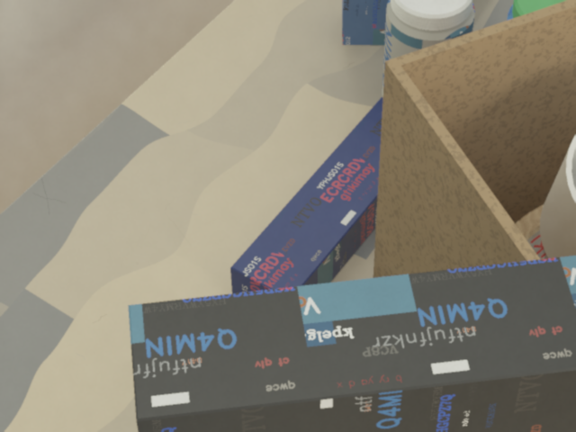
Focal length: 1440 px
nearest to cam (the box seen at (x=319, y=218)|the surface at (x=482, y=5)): box seen at (x=319, y=218)
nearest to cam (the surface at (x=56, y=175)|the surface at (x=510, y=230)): surface at (x=510, y=230)
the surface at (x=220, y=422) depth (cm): 56
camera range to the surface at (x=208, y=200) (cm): 102
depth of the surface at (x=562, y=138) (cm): 91
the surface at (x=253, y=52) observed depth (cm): 111
